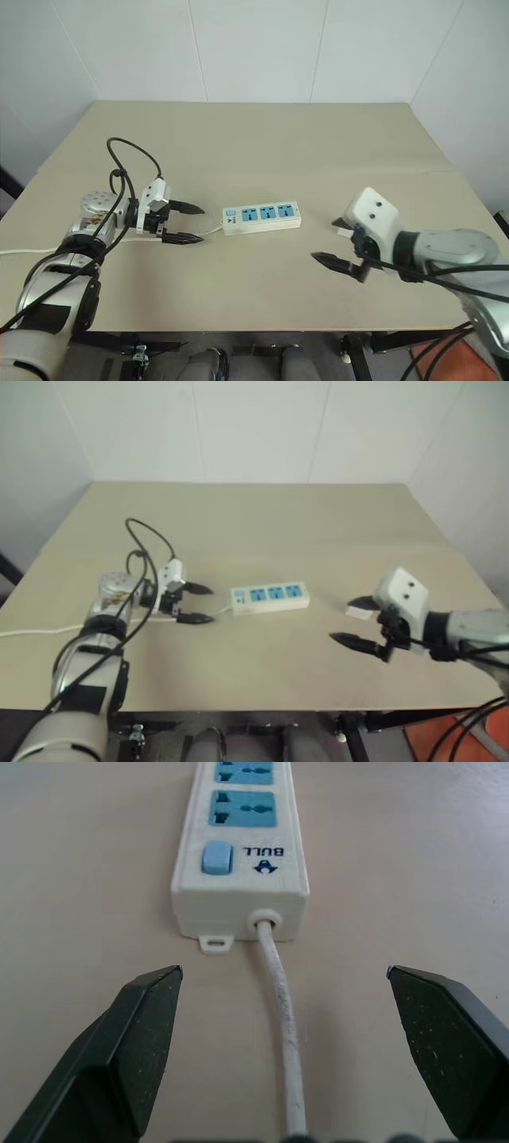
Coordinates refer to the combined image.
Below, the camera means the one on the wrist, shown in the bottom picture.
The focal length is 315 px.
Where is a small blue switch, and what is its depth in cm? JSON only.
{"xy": [215, 859], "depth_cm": 12.7}
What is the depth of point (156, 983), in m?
0.081
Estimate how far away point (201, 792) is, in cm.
16.1
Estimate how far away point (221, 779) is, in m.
0.173
